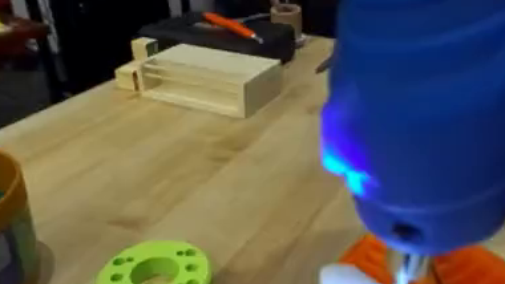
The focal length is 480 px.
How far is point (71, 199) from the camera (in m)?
0.502
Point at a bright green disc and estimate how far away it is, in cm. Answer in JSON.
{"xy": [152, 283], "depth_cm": 39.6}
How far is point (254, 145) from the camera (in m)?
0.612
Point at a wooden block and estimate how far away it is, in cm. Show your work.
Pixel: (219, 81)
Opposite edges: (138, 68), (279, 92)
Size in the image = sqrt((279 - 138)^2 + (92 - 68)^2) = 143 px
Physical size ≈ 21.6 cm
Depth = focal length * physical size / size in the image = 480 * 21.6 / 143 = 72.5 cm
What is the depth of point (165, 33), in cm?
81.2
